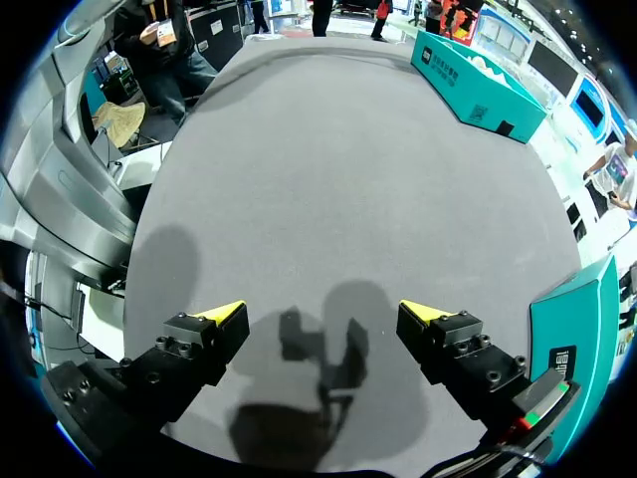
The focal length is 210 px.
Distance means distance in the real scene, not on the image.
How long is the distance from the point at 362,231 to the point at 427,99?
401 millimetres

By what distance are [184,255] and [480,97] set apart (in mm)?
600

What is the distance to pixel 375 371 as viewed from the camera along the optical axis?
0.585 ft

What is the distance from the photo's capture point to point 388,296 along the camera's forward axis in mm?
213

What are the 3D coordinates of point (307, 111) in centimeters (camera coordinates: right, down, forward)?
(-2.9, -21.7, 34.5)

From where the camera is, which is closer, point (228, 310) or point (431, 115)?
point (228, 310)

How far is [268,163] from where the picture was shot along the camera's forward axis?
28.8 centimetres

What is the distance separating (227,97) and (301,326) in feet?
1.59

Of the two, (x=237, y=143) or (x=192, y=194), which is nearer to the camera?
(x=192, y=194)

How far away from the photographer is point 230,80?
42.4 centimetres

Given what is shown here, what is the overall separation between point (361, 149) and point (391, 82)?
29.6 cm

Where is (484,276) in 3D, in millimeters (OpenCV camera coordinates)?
(218, 64, 219)

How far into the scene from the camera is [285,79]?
0.41 meters

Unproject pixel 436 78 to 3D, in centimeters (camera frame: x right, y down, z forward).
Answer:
(30.4, -40.5, 39.6)

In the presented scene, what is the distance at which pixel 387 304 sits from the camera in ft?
0.69

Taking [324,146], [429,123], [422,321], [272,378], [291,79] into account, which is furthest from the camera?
[291,79]

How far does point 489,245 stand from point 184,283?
415 mm

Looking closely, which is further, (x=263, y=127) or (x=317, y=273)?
(x=263, y=127)

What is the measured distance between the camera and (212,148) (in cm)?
30.6

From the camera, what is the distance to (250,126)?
32.6 cm

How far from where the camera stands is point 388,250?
236 mm

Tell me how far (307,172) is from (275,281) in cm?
15.0

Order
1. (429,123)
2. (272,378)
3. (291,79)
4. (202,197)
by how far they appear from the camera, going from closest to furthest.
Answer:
(272,378)
(202,197)
(429,123)
(291,79)
